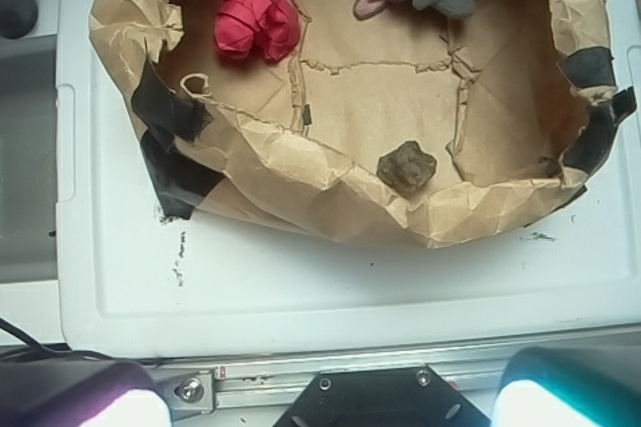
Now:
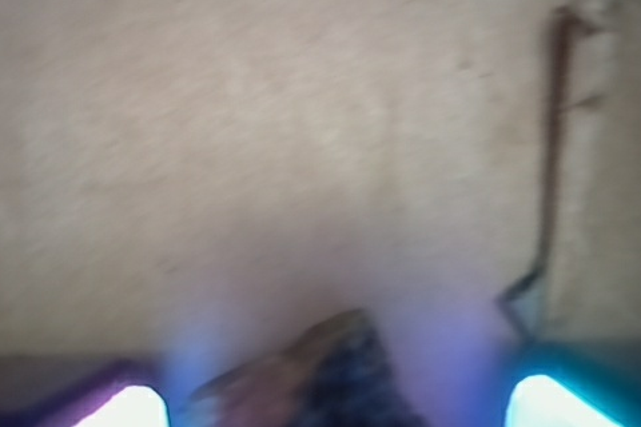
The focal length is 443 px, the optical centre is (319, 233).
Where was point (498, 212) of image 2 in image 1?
[444, 127]
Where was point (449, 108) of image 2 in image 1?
[434, 105]
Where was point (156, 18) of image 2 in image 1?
[373, 83]
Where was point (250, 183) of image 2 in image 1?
[391, 117]
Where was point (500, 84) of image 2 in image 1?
[446, 100]
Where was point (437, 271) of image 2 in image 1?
[430, 138]
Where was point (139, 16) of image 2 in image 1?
[370, 82]
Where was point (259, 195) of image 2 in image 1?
[392, 120]
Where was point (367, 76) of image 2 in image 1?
[417, 97]
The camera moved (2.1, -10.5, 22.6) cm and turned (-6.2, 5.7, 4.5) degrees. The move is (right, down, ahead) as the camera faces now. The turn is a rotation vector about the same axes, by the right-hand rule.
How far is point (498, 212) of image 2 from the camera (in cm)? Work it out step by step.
In image 1: (444, 127)
Lens distortion: small
With the camera's turn undone = (444, 127) rotated by (6.2, -5.7, -4.5) degrees = (390, 70)
Disparity in y = 70 − 212 = -142 px
Pixels from centre = 70 − 233 = -163 px
Depth = (focal length × move down − pixels from centre × move ahead) / disparity = (443 × (-10.5) − (-163) × 22.6) / (-142) = (-4651.5 − (-3683.8)) / (-142) = -967.7 / (-142) = 6.8 cm
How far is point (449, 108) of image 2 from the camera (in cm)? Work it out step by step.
In image 1: (434, 105)
Lens distortion: small
With the camera's turn undone = (434, 105) rotated by (6.2, -5.7, -4.5) degrees = (379, 47)
Disparity in x = 379 − 449 = -70 px
Pixels from centre = 379 − 319 = 60 px
Depth = (focal length × move right − pixels from centre × move ahead) / disparity = (443 × 2.1 − 60 × 22.6) / (-70) = (930.3 − 1356) / (-70) = -425.7 / (-70) = 6.1 cm
